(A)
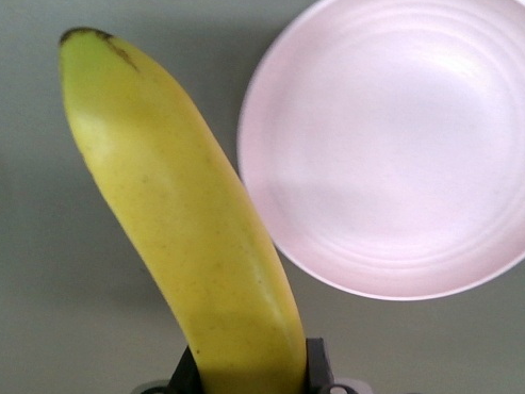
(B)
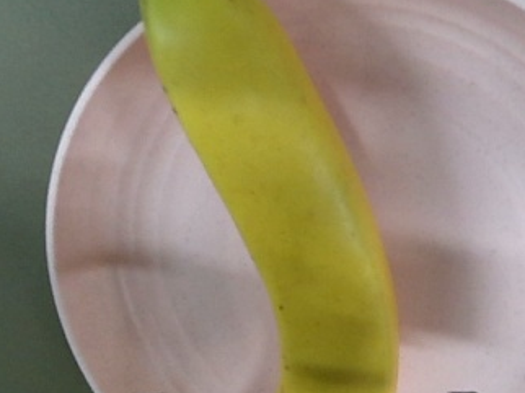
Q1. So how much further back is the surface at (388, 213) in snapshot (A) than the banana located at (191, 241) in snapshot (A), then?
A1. 151 millimeters

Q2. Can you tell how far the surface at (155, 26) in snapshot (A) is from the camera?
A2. 266 millimeters

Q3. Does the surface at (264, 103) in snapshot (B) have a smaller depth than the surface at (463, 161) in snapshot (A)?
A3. yes

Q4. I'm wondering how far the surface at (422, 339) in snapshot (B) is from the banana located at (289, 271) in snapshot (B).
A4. 63 millimeters

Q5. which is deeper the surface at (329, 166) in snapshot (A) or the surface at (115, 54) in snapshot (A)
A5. the surface at (329, 166) in snapshot (A)

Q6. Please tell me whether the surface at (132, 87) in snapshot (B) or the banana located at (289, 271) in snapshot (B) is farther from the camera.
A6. the surface at (132, 87) in snapshot (B)

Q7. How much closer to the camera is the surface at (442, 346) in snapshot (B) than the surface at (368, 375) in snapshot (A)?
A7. 131 millimeters

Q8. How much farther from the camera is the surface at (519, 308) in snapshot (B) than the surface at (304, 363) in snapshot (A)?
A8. 54 millimeters

